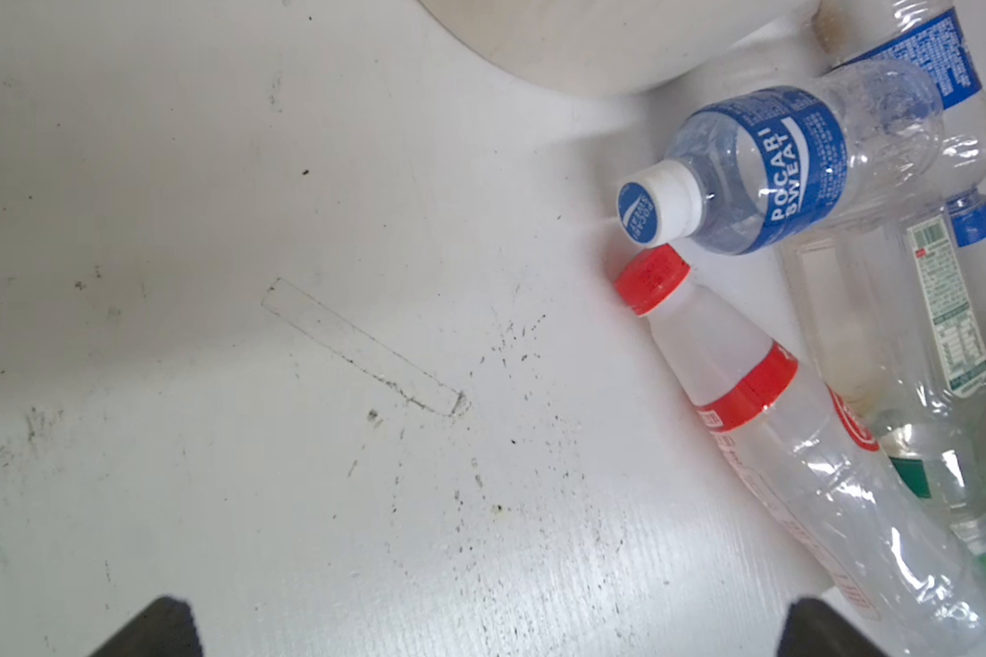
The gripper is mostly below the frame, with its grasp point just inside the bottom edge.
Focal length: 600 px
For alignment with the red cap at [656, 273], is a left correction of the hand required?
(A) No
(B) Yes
A
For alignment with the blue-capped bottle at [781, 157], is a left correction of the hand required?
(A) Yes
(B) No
B
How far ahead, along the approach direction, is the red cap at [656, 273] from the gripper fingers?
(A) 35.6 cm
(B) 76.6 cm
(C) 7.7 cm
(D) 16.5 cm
D
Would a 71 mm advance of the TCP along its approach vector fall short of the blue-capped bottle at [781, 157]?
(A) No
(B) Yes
B
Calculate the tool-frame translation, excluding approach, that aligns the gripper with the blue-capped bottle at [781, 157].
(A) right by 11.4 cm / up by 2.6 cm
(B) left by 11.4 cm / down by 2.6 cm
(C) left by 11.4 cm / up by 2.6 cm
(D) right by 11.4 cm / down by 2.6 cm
A
